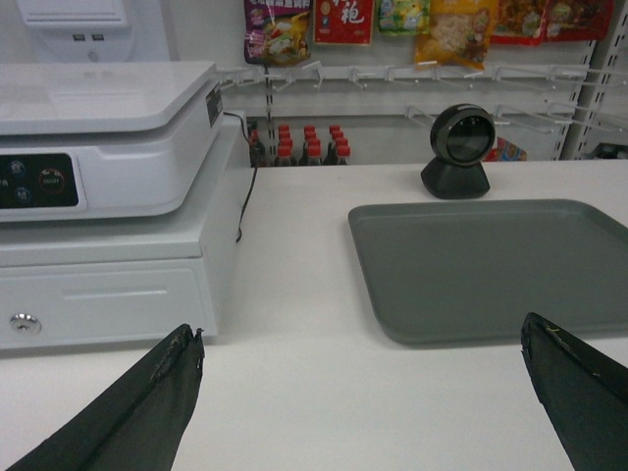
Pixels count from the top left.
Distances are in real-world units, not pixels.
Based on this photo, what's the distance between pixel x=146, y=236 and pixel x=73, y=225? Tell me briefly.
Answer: 6.3 centimeters or so.
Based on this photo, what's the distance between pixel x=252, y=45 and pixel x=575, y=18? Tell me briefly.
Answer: 83.1 centimeters or so.
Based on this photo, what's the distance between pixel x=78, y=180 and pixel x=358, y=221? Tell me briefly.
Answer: 35.0 centimeters or so.
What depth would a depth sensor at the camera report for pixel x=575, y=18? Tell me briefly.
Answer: I'd estimate 100.4 centimeters.
